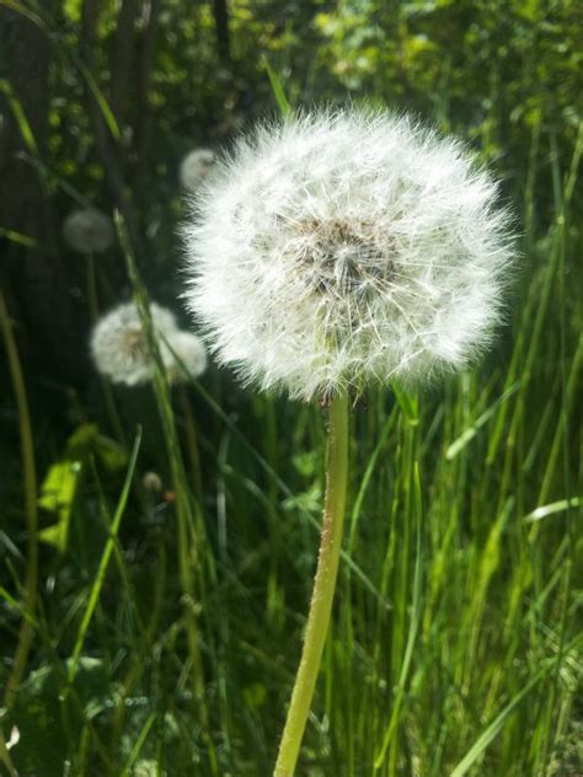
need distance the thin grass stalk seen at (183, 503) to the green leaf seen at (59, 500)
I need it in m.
0.150m.
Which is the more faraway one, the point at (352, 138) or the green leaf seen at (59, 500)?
The green leaf seen at (59, 500).
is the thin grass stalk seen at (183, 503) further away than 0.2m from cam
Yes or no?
Yes.
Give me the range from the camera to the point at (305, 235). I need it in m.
0.460m.
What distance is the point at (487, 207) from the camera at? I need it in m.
0.474m.
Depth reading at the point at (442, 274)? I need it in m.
0.461m.
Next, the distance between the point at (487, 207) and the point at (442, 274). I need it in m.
0.030m.
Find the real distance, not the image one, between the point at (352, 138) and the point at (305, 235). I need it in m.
0.045m.
